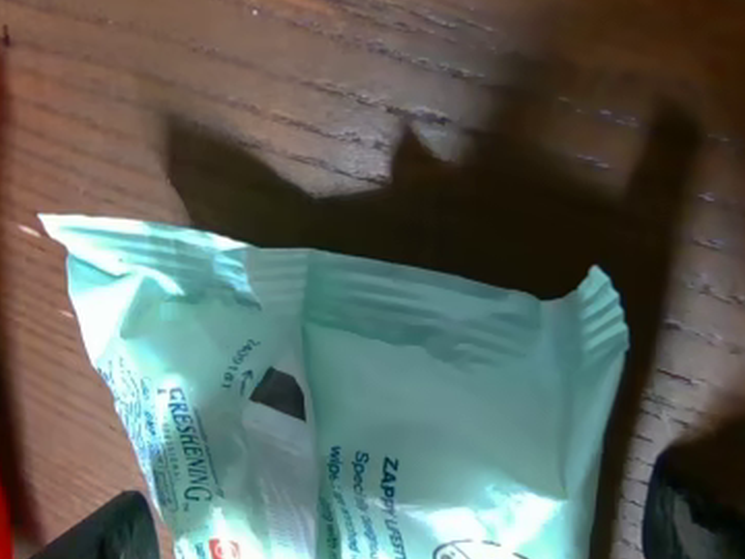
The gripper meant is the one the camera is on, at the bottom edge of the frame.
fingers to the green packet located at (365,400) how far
About 0.024 m.
